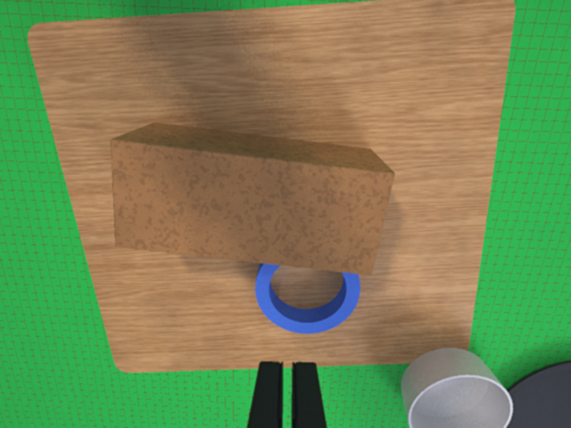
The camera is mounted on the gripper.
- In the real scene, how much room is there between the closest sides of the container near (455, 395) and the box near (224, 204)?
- roughly 6.7 inches
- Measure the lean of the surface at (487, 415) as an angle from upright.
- roughly 5°
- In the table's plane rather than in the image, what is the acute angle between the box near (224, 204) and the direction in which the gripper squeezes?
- roughly 6°
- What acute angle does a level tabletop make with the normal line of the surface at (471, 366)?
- roughly 5°
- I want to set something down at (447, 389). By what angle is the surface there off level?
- roughly 0°
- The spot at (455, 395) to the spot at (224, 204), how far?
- roughly 14.3 inches
